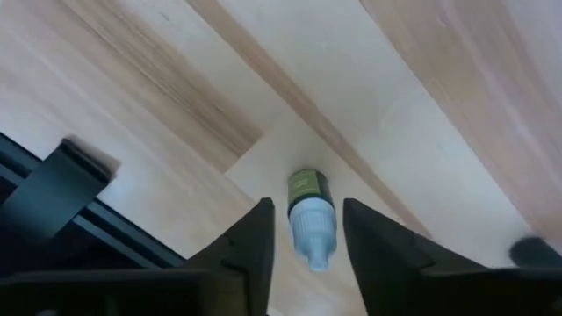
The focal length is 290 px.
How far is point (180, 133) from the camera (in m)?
0.12
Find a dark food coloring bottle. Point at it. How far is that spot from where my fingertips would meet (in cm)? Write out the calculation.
Where the fingertips would meet: pixel (308, 208), depth: about 10.9 cm
Dark food coloring bottle: pixel (311, 204), depth: about 10.4 cm
Ahead = object depth - fingertip depth = 10.4 - 10.9 = -0.5 cm
Right of the fingertips: about 0.0 cm
Down from the fingertips: about -0.2 cm
Straight-line distance = sqrt(ahead^2 + right^2 + down^2) = sqrt((-0.5)^2 + 0.0^2 + (-0.2)^2) = 0.5 cm
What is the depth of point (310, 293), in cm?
16.0
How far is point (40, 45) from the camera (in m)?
0.11
